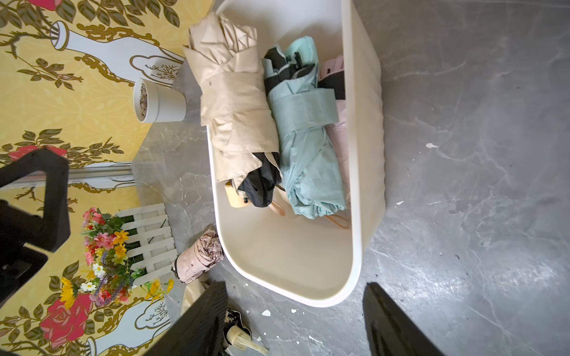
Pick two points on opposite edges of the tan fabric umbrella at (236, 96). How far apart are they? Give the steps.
Actual size ≈ 6.1 cm
Opposite edges: (201, 105), (264, 90)
Apparent size = √((264 - 201)² + (105 - 90)²) = 65 px
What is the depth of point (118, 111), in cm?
59.1
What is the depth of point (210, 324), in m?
0.083
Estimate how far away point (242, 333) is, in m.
0.423
